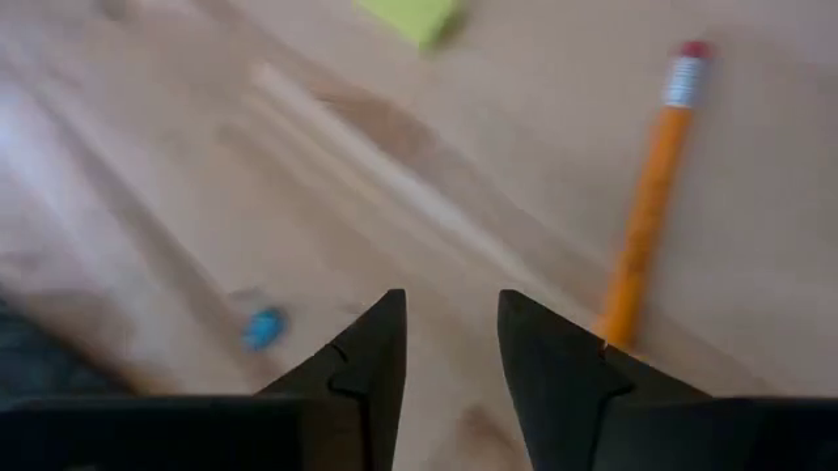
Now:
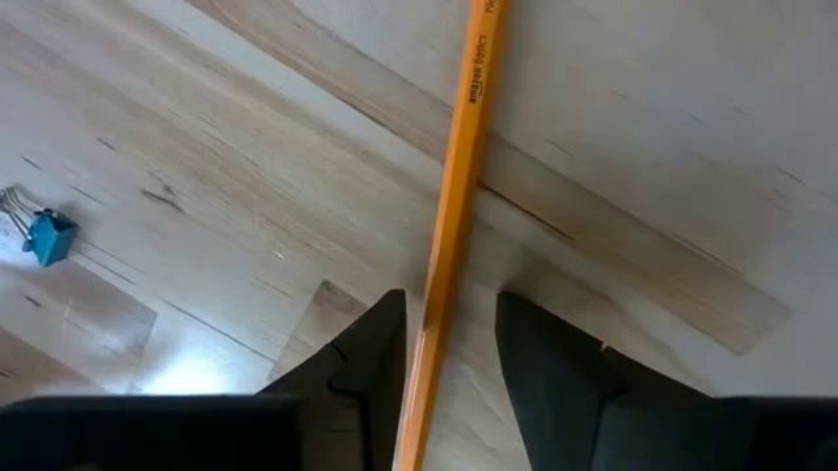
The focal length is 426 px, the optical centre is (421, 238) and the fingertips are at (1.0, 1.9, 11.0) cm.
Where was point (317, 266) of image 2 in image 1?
[470, 387]
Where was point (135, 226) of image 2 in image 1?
[330, 328]
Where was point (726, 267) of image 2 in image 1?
out of view
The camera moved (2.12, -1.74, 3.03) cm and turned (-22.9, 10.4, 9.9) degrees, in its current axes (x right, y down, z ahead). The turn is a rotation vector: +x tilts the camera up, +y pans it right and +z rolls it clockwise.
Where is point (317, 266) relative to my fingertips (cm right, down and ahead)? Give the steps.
Match in image 1: (470, 387)
Lens distortion: small
Without the rotation = (470, 387) rotated by (22.9, -10.4, -9.9) degrees = (400, 208)
Shift in x = 400 − 317 = 83 px
Pixels from centre = 400 − 421 = -21 px
Depth = (focal length × move right − pixels from centre × move ahead) ÷ shift = (426 × 2.12 − (-21) × 3.03) ÷ 83 = (903.12 − (-63.63)) ÷ 83 = 966.75 ÷ 83 = 11.6 cm
Right of the camera = (x − centre x) × depth ÷ focal length = (317 − 421) × 11.6 ÷ 426 = -2.8 cm
Down from the camera = (y − centre y) × depth ÷ focal length = (266 − 238) × 11.6 ÷ 426 = 0.8 cm
Offset = (right, down, depth) − fingertips = (-2.8, 0.8, 11.6) − (1.0, 1.9, 11.0) = (-3.8, -1.1, 0.6) cm
Would closing now pinch that exact spot? maybe
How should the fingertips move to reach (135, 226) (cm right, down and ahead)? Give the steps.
Match in image 1: (330, 328)
Lens distortion: small
Without the rotation = (330, 328) rotated by (22.9, -10.4, -9.9) degrees = (249, 178)
Shift in x = 249 − 135 = 114 px
Pixels from centre = 249 − 421 = -172 px
Depth = (focal length × move right − pixels from centre × move ahead) ÷ shift = (426 × 2.12 − (-172) × 3.03) ÷ 114 = (903.12 − (-521.16)) ÷ 114 = 1424.28 ÷ 114 = 12.5 cm
Right of the camera = (x − centre x) × depth ÷ focal length = (135 − 421) × 12.5 ÷ 426 = -8.4 cm
Down from the camera = (y − centre y) × depth ÷ focal length = (226 − 238) × 12.5 ÷ 426 = -0.4 cm
Offset = (right, down, depth) − fingertips = (-8.4, -0.4, 12.5) − (1.0, 1.9, 11.0) = (-9.4, -2.3, 1.5) cm
Would closing now pinch that exact spot? no
